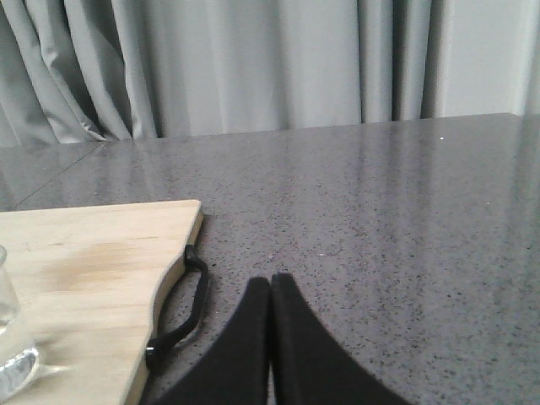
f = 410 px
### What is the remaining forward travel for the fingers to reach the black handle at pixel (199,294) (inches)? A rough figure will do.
5

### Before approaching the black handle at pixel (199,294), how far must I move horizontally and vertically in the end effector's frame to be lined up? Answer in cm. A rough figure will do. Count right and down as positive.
[-5, 8]

